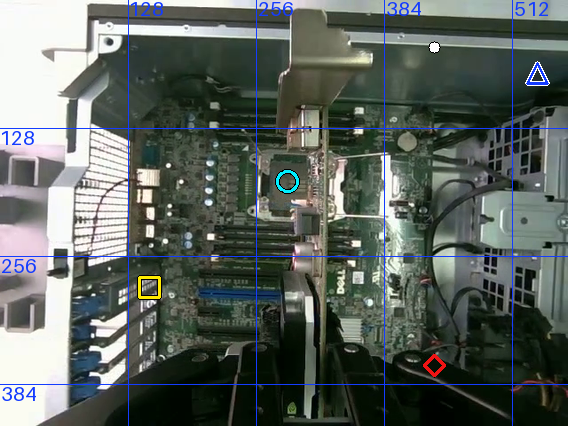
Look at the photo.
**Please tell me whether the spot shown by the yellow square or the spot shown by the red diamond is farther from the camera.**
spot shown by the yellow square

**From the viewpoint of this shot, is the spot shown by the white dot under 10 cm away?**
no

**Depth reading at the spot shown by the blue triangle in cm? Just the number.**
27.1

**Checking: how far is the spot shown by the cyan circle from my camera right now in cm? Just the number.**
36.8

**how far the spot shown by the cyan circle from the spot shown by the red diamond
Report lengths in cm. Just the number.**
28.5

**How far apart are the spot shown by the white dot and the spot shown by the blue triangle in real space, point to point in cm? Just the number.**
11.0

